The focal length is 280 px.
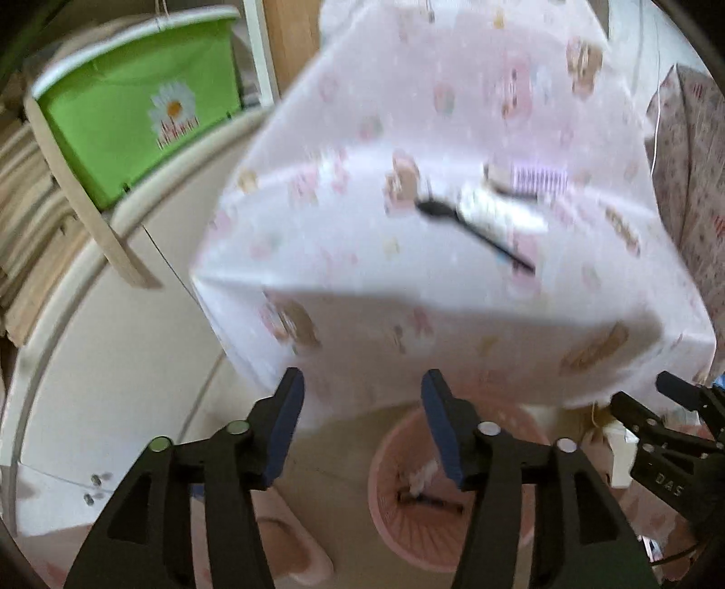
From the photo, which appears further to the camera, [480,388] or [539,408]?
[539,408]

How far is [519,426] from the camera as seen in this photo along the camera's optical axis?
30.7 centimetres

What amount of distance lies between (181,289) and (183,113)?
32.9cm

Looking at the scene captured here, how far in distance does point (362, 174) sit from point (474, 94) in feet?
0.49

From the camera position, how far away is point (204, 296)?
0.21 metres

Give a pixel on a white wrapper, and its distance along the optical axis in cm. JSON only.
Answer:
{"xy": [499, 210], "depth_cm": 22.3}

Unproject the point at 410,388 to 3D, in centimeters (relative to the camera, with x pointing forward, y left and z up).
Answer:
(30.7, -5.7, -9.9)

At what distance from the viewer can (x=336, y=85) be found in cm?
20.3

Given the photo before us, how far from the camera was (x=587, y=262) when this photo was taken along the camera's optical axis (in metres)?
0.18

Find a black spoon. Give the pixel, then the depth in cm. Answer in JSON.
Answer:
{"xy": [471, 229], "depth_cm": 20.6}

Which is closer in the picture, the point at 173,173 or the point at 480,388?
the point at 480,388

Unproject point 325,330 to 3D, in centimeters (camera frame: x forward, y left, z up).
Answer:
(22.6, 2.9, -2.3)

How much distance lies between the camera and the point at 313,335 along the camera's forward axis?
0.24m

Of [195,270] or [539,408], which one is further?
[539,408]

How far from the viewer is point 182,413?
1.540ft

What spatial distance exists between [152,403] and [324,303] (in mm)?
450

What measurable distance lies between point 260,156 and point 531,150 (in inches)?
11.69

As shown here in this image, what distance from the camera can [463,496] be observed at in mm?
407

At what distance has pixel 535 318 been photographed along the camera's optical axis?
15.6 cm
